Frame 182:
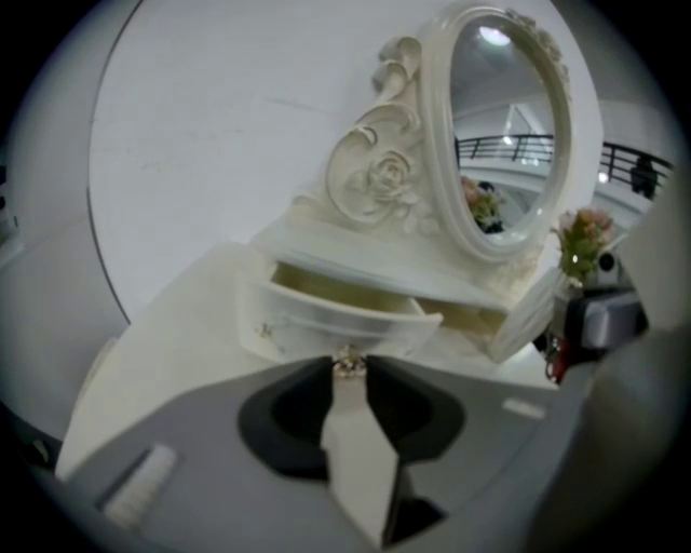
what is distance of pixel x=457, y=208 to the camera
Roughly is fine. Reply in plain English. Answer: Maybe 9 inches.
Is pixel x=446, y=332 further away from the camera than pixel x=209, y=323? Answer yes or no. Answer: Yes
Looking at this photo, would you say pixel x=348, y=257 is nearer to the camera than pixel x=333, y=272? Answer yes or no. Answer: No
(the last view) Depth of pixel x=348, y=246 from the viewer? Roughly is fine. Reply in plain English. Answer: Maybe 7 inches.
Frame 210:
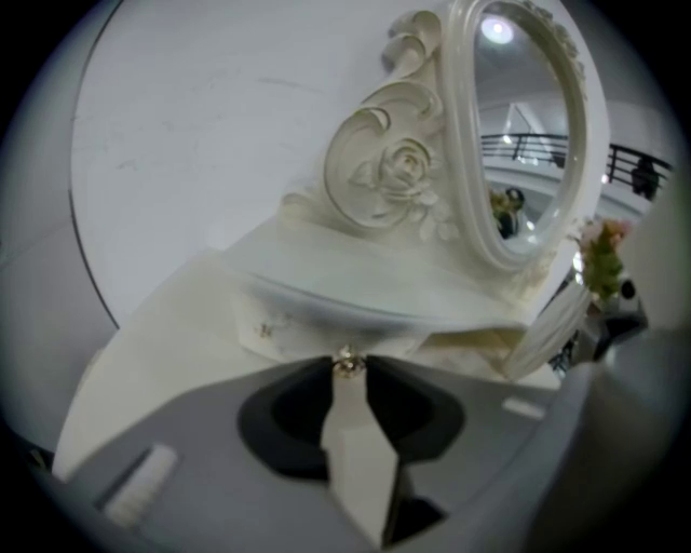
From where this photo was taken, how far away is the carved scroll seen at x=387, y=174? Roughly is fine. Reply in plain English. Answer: It's 6 inches away.
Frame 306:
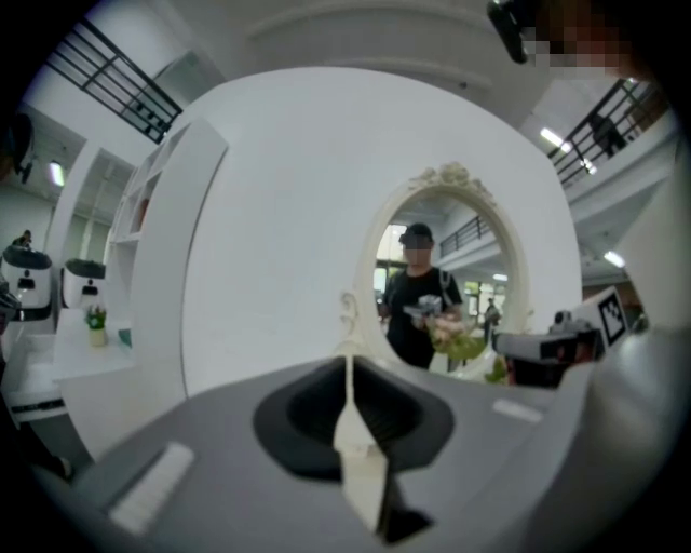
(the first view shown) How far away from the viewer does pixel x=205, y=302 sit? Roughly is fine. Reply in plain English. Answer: Approximately 6 inches.
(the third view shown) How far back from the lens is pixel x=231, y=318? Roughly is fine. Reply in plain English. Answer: Close to 20 inches.
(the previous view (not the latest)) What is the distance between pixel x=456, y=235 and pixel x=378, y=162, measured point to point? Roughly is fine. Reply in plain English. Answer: Straight line: 6 inches.
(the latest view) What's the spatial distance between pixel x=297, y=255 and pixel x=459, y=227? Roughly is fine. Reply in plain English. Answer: Straight line: 20 inches.
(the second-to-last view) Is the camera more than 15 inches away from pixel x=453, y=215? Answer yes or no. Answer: No
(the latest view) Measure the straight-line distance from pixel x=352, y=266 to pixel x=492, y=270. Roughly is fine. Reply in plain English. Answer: Straight line: 17 inches.
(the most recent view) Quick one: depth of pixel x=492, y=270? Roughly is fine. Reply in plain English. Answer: About 16 inches.
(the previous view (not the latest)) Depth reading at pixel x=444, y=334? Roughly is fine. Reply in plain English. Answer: 10 inches.
